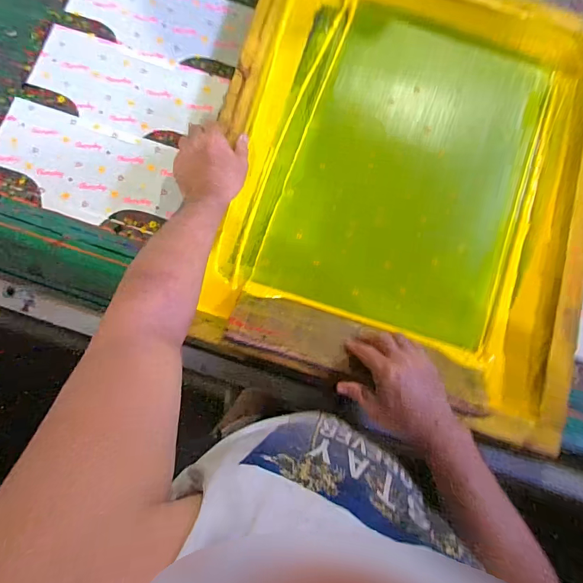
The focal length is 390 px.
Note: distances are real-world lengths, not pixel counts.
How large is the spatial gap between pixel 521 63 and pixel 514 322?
1.551 ft

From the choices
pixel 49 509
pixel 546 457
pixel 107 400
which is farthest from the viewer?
pixel 546 457

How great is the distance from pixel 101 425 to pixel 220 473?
10.1 centimetres

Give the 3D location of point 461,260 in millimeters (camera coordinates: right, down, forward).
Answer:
(287, -53, 647)

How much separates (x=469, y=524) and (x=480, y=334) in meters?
0.301

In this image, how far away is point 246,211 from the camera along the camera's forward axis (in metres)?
0.645

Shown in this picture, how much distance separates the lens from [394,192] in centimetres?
65.3

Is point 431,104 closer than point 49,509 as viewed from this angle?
No

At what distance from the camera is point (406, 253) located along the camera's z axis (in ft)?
2.108

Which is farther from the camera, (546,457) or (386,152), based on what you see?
(386,152)

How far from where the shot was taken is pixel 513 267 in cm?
64.6

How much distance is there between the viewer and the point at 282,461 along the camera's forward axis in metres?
0.368

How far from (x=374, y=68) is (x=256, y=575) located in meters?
0.767

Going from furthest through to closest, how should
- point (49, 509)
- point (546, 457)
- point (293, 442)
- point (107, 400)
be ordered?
point (546, 457) > point (293, 442) > point (107, 400) > point (49, 509)

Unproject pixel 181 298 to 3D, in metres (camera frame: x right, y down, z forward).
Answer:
(-0.121, 0.006, 0.434)

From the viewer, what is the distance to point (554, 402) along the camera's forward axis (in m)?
0.575

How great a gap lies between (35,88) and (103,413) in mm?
629

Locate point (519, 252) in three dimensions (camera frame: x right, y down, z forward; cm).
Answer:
(38.7, -6.7, 64.7)

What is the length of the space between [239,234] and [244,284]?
0.279 feet

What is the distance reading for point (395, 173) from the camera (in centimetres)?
65.8

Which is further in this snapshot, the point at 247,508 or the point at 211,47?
the point at 211,47

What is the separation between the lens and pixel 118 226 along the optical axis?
642 millimetres

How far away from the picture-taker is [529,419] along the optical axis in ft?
1.893
